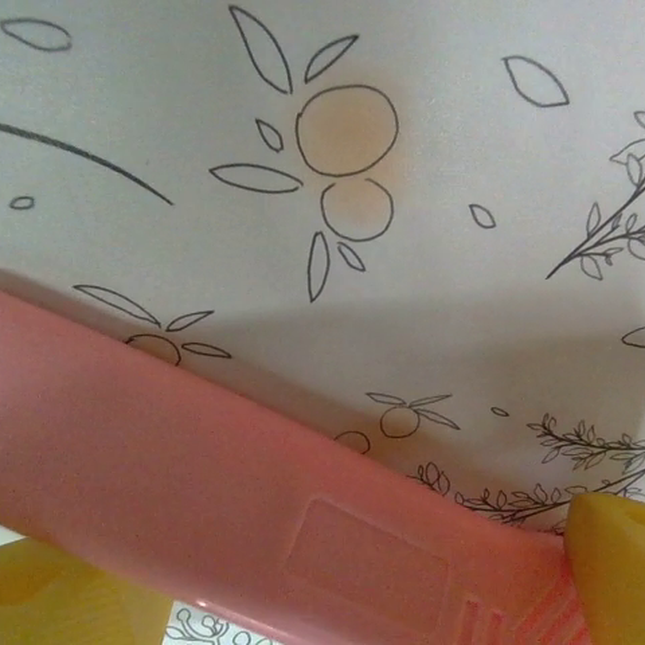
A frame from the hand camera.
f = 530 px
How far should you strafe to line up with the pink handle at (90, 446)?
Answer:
left by 3.7 cm
